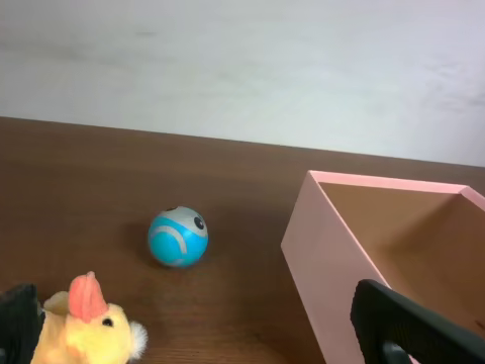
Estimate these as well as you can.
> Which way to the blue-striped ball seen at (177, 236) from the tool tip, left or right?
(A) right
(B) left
B
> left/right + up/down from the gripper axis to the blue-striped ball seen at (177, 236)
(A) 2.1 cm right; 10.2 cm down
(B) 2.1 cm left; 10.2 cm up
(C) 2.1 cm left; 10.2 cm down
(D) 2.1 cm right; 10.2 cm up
C
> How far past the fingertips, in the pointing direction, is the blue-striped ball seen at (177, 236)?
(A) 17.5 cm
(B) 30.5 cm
A
